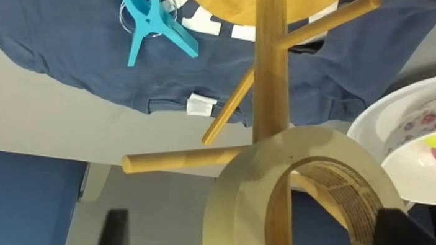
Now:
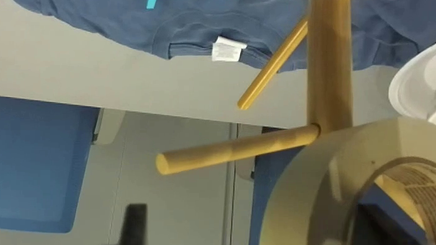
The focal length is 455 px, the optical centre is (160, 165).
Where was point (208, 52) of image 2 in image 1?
[183, 107]
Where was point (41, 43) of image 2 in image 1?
[32, 99]
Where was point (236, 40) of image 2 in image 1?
[208, 96]
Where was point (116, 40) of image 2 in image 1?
[100, 96]
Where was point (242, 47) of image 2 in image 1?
[213, 103]
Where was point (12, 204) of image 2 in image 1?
out of view
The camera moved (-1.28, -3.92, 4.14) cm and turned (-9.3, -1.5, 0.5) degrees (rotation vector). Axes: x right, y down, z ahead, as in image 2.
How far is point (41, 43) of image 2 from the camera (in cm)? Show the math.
Match in image 1: (32, 99)
Lens distortion: small
Without the rotation = (32, 99) rotated by (9.3, 1.5, -0.5) degrees = (39, 23)
Parallax in y = 23 - 43 = -20 px
Pixels from centre = 23 - 165 = -142 px
Depth = (focal length * move down - pixels from centre * move ahead) / parallax = (455 * (-3.92) - (-142) * 4.14) / (-20) = (-1783.6 - (-587.88)) / (-20) = -1195.72 / (-20) = 59.8 cm
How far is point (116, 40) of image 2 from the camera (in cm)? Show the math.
Match in image 1: (100, 96)
Lens distortion: small
Without the rotation = (100, 96) rotated by (9.3, 1.5, -0.5) degrees = (109, 19)
Parallax in y = 19 - 40 = -21 px
Pixels from centre = 19 - 165 = -146 px
Depth = (focal length * move down - pixels from centre * move ahead) / parallax = (455 * (-3.92) - (-146) * 4.14) / (-21) = (-1783.6 - (-604.44)) / (-21) = -1179.16 / (-21) = 56.2 cm
